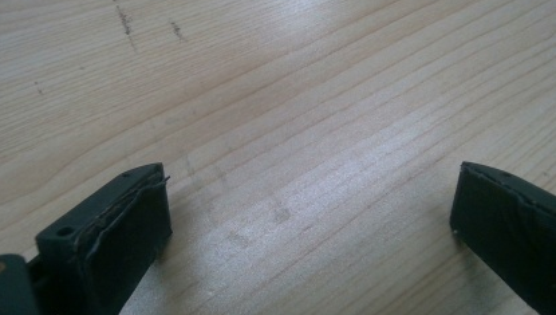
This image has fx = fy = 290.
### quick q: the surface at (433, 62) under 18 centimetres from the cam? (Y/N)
Y.

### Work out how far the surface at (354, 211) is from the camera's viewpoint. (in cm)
Approximately 10.0 centimetres.

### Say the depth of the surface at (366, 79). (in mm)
Approximately 125 millimetres.

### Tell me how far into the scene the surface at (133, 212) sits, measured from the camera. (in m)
Approximately 0.070 metres.

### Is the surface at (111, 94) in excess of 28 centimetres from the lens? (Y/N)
N.

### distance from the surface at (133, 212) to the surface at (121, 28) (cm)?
Approximately 11.1 centimetres.

